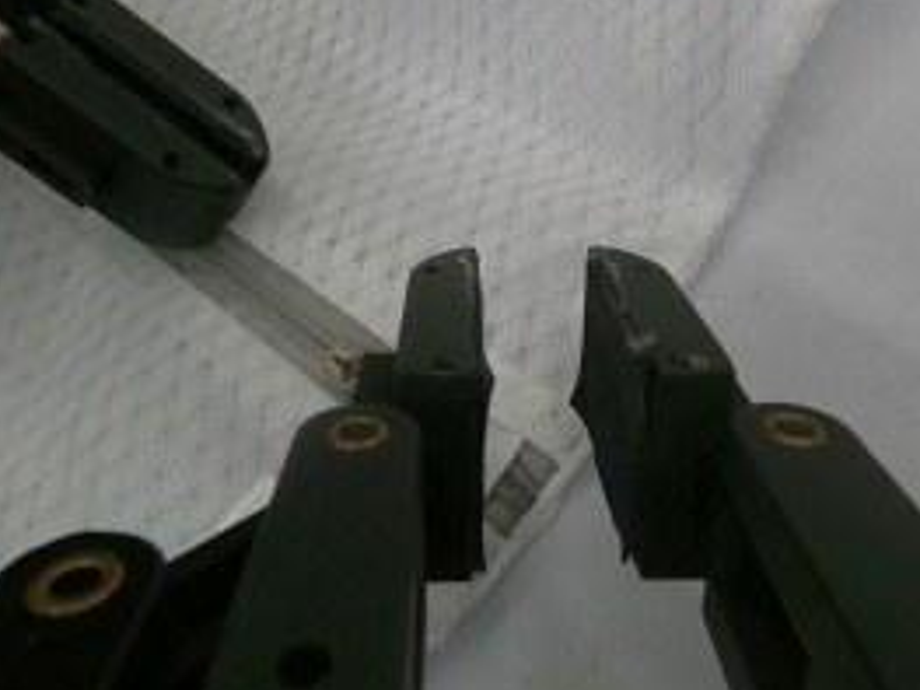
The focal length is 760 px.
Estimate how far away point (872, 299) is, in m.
0.123
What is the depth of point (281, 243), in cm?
15.8
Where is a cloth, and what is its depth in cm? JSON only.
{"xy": [508, 43], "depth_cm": 16.0}
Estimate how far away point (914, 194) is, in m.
0.128
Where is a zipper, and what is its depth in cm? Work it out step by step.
Position in the image: (316, 334)
Opposite edges: (252, 327), (293, 275)
Apparent size = √((293 − 252)² + (327 − 275)²) = 66 px
True size ≈ 1.3 cm
Depth = focal length × true size ÷ apparent size = 760 × 1.3 ÷ 66 = 15.0 cm
